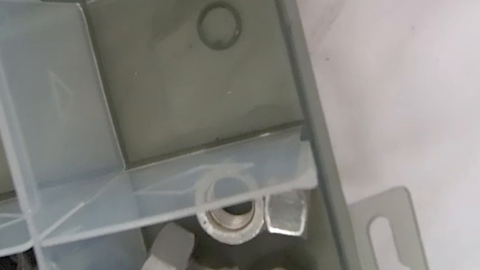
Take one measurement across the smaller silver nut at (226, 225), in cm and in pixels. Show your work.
Physical size ≈ 2.0 cm
Edge pixels: (205, 231), (265, 217)
Apparent size = √((265 - 205)² + (231 - 217)²) = 62 px
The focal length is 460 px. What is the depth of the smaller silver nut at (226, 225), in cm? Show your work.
Distance from the camera = focal length × physical size / apparent size = 460 × 2.0 / 62 = 14.8 cm
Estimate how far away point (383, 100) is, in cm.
15.3
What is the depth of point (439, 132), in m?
0.150
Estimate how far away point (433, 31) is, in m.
0.148
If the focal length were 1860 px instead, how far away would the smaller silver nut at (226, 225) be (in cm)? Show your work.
Distance from the camera = focal length × physical size / apparent size = 1860 × 2.0 / 62 = 60.0 cm
